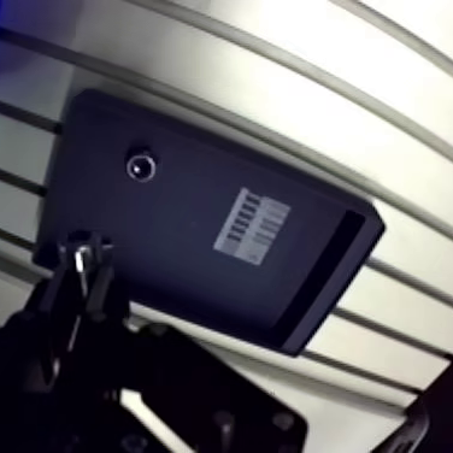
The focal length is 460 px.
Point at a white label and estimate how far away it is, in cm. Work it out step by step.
Position in the image: (258, 216)
Opposite edges: (227, 216), (275, 239)
Apparent size = √((275 - 227)² + (239 - 216)²) = 53 px
True size ≈ 3.7 cm
Depth = focal length · true size / apparent size = 460 · 3.7 / 53 = 32.1 cm
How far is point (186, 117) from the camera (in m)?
0.28
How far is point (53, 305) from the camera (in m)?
0.14
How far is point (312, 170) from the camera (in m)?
0.29
